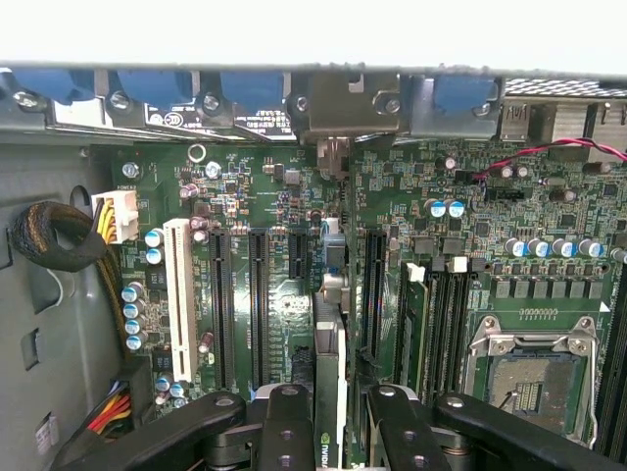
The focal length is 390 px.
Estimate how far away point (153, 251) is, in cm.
19.6
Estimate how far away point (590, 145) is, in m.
0.14
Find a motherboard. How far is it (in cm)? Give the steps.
Position in the image: (443, 280)
Opposite edges: (124, 307), (615, 301)
Apparent size = sqrt((615 - 124)**2 + (307 - 301)**2) = 491 px
Actual size ~ 27.1 cm
Depth = focal length * actual size / apparent size = 390 * 27.1 / 491 = 21.5 cm
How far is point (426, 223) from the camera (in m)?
0.20
